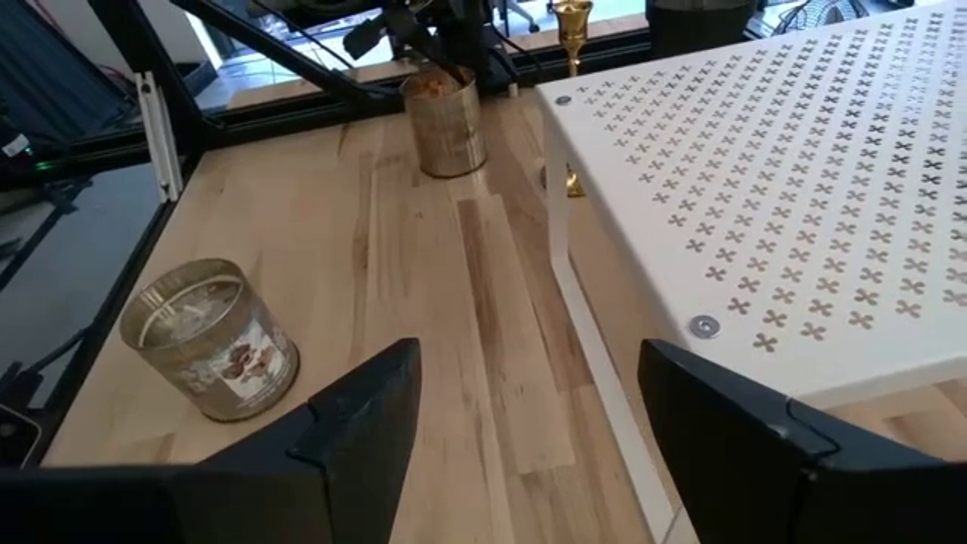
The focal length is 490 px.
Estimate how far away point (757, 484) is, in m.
0.068
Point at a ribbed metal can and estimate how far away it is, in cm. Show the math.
Position in the image: (441, 103)
Edges: (412, 128), (479, 115)
Size in pixels = √((479 − 412)² + (128 − 115)²) = 68 px
Real size ≈ 6.9 cm
Depth = focal length × real size / size in pixels = 490 × 6.9 / 68 = 49.7 cm
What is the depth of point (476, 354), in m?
0.357
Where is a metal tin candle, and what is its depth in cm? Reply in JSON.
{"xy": [200, 330], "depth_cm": 28.8}
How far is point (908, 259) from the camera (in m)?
0.170
